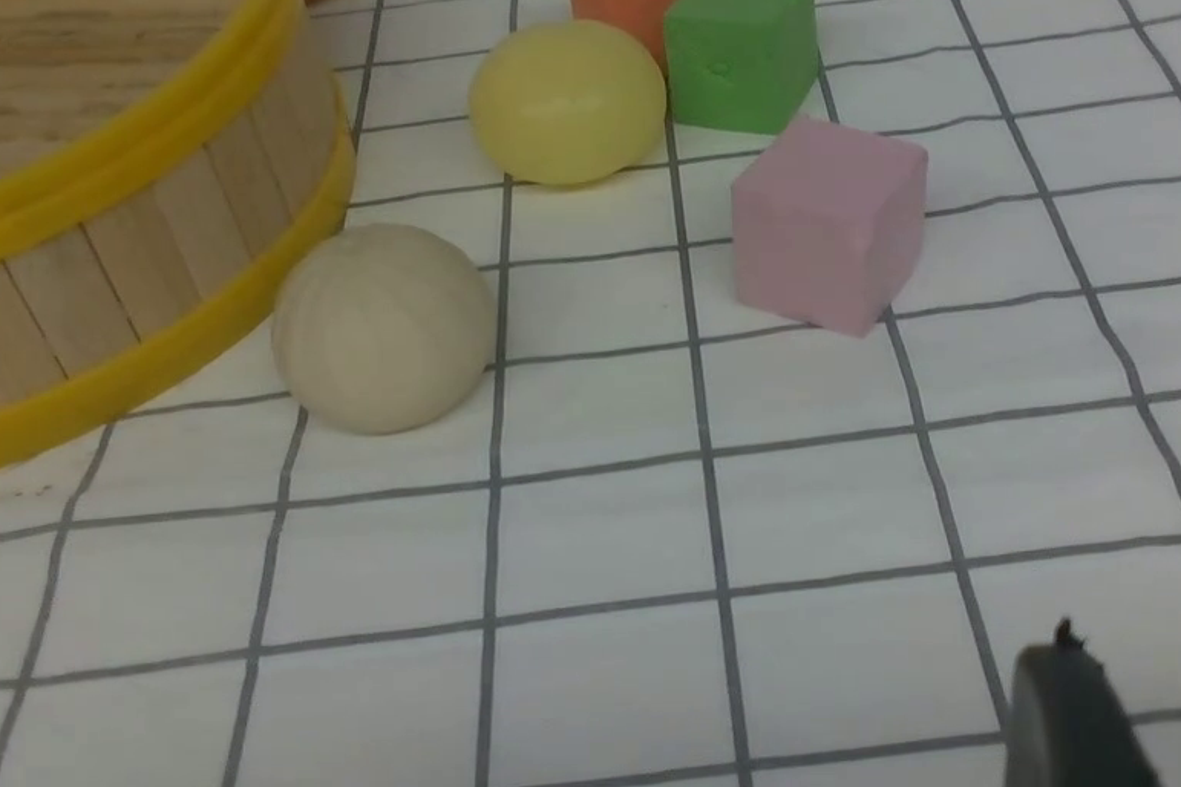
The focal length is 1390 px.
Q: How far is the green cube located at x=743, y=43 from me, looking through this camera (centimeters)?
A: Approx. 38.0 centimeters
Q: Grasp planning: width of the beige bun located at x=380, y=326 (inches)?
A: Approx. 2.0 inches
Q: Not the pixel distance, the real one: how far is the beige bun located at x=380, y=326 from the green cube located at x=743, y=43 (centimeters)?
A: Approx. 13.9 centimeters
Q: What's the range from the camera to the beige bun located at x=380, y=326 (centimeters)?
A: Approx. 30.6 centimeters
